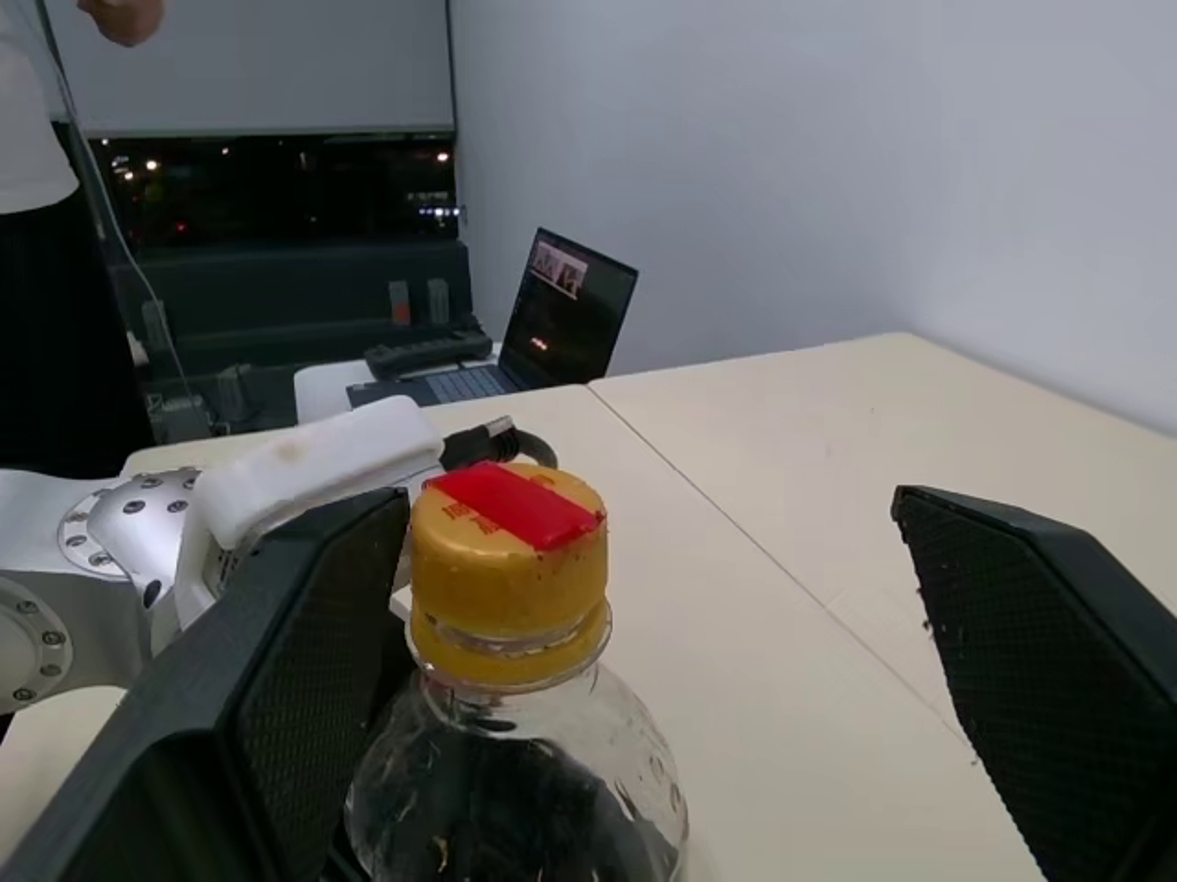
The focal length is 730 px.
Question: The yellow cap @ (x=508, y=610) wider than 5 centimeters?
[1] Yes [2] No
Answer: 2

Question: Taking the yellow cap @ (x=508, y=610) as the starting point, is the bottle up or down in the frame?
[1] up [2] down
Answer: 2

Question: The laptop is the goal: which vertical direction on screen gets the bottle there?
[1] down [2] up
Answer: 2

